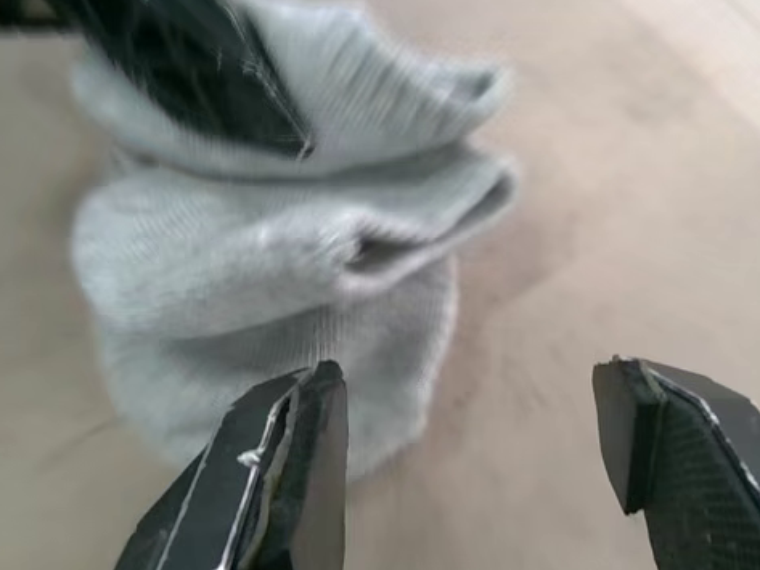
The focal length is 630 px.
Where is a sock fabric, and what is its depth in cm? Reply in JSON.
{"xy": [235, 265], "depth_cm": 11.8}
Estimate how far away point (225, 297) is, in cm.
12.0
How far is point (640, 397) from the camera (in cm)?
8.1
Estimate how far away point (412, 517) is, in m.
0.121
